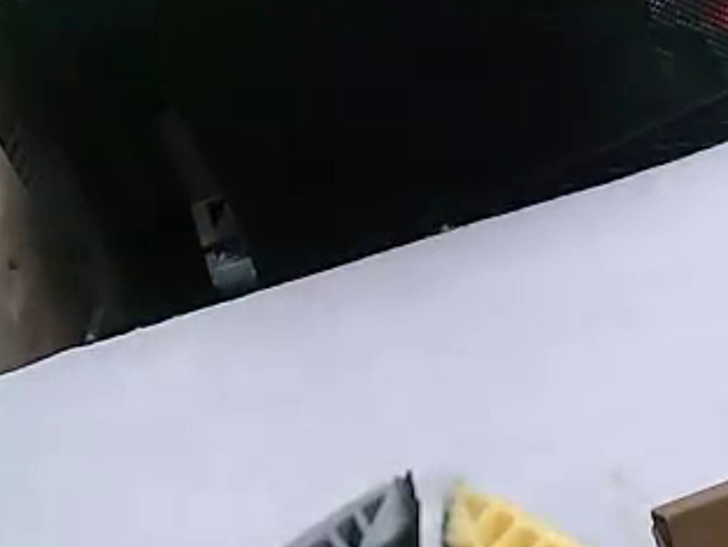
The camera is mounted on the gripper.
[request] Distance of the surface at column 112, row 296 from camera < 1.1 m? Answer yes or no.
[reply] No.
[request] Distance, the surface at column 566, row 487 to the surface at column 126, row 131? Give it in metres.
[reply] Approx. 1.566 m.
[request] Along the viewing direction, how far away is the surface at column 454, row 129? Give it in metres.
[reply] Approx. 0.666 m.
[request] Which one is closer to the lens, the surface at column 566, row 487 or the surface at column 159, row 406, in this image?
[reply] The surface at column 566, row 487.
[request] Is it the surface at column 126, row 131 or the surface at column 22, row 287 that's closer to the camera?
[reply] The surface at column 22, row 287.
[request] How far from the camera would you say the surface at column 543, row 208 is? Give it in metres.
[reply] Approx. 0.461 m.
